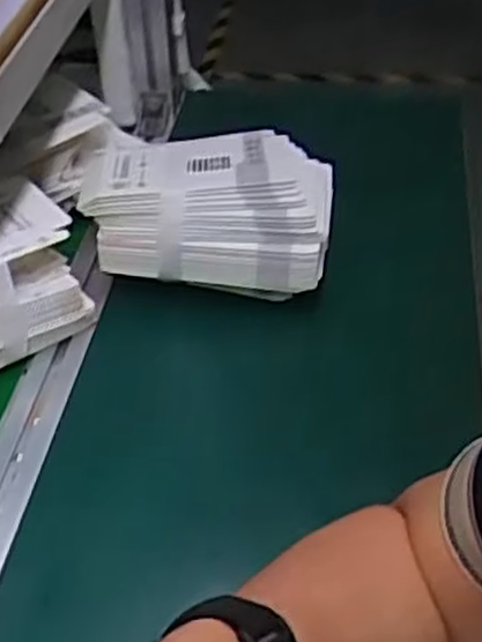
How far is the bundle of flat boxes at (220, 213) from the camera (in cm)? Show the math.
Edge pixels: (80, 186), (330, 221)
Physical span ≈ 20.7 cm
Apparent span = √((330 − 80)² + (221 − 186)²) = 252 px
Focal length ≈ 830 px
Depth = focal length × physical span / apparent span = 830 × 20.7 / 252 = 68.2 cm
